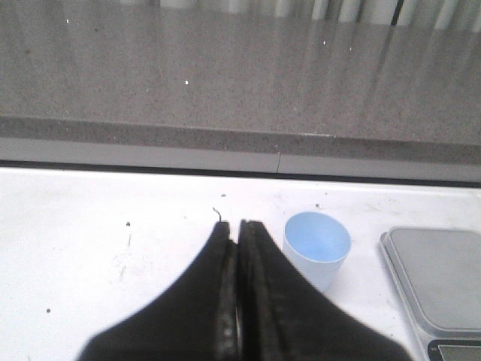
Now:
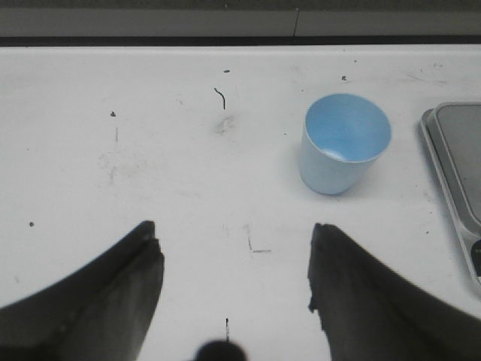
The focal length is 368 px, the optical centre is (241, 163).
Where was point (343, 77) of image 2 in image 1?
[317, 205]
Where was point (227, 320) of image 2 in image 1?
out of view
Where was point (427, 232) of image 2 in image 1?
[391, 334]
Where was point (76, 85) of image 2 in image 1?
[100, 200]
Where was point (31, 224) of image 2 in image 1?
[48, 311]
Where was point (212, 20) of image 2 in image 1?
[214, 157]
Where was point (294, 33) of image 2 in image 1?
[277, 170]
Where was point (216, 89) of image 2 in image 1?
[214, 209]
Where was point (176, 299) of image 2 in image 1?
out of view
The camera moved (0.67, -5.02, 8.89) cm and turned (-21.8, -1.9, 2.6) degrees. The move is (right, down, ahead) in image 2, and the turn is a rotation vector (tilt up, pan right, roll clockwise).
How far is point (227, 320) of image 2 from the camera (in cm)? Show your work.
Match in image 1: out of view, so can't triangulate
Depth by eye ≈ 31.1 cm
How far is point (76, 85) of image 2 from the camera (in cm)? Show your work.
Match in image 1: (100, 200)
Lens distortion: small
Without the rotation = (100, 200) rotated by (21.8, 1.9, -2.6) degrees = (108, 64)
Parallax in x = 108 - 76 = 32 px
Pixels from centre = 108 - 241 = -133 px
Depth = (focal length × move right - pixels from centre × move ahead) / parallax = (368 × 0.67 - (-133) × 8.89) / 32 = (246.56 - (-1182.37)) / 32 = 1428.93 / 32 = 44.7 cm
